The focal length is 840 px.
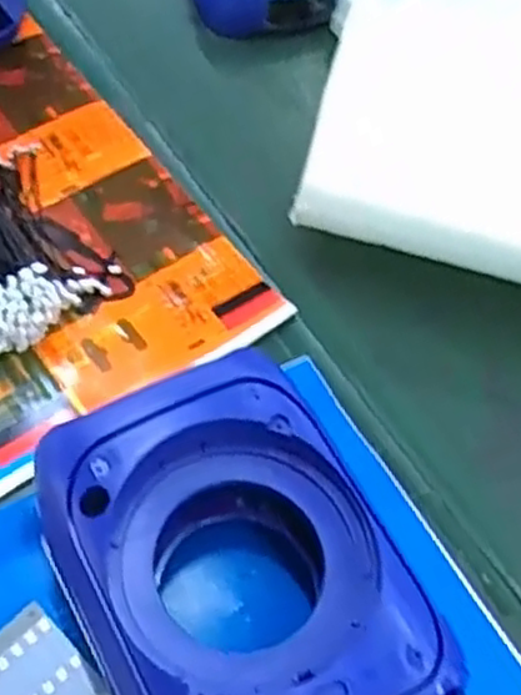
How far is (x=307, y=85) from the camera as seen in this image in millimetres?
797

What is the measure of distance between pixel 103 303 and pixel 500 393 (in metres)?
0.297

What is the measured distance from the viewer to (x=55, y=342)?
0.597 m

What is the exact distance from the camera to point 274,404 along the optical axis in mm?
484

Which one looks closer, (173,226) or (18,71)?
(173,226)

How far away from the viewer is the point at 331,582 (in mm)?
457

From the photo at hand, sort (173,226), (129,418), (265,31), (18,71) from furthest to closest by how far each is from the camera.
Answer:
(265,31), (18,71), (173,226), (129,418)

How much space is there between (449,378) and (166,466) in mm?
261

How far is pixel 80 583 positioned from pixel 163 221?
0.304 meters

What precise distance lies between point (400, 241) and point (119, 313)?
20.8 cm

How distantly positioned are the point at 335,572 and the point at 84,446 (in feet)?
0.503

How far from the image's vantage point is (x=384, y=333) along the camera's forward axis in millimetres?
667

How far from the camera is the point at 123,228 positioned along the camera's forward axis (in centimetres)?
64.6

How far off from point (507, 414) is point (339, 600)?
23.2 cm

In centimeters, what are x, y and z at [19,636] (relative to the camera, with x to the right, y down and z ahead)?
(-14.0, 16.9, 47.9)

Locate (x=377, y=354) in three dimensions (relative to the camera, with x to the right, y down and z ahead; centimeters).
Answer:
(9.1, 0.6, 66.7)

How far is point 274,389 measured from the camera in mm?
487

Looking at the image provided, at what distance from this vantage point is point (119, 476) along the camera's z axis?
17.69 inches

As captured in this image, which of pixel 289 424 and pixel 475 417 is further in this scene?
pixel 475 417

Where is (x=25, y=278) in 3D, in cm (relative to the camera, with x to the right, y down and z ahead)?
(-16.0, -4.7, 56.1)

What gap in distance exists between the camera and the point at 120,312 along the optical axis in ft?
2.008

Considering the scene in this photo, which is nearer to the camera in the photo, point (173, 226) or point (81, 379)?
point (81, 379)

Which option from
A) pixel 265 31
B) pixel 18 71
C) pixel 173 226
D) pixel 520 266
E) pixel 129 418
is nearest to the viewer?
pixel 129 418
